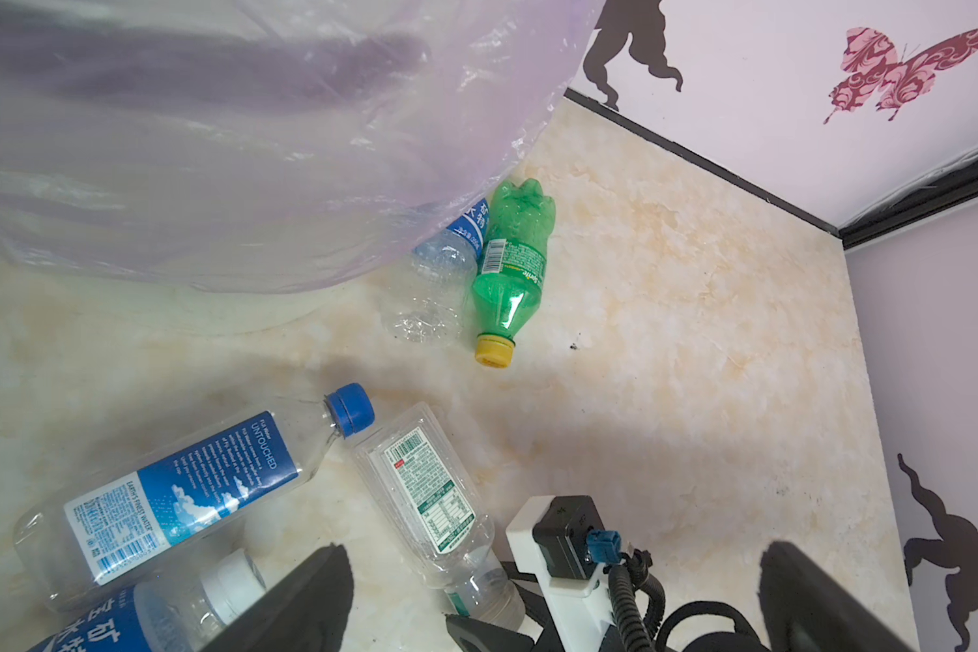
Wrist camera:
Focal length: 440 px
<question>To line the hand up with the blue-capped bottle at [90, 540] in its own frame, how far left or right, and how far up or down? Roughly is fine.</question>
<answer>left by 9in, down by 4in</answer>
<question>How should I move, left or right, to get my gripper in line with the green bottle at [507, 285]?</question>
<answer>left</answer>
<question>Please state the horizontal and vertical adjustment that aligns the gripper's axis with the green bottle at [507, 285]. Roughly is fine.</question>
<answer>left by 1in, down by 2in</answer>
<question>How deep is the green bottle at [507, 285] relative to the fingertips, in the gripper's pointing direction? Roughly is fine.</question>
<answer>11in</answer>
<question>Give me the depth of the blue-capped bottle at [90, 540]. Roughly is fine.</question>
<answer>8in</answer>
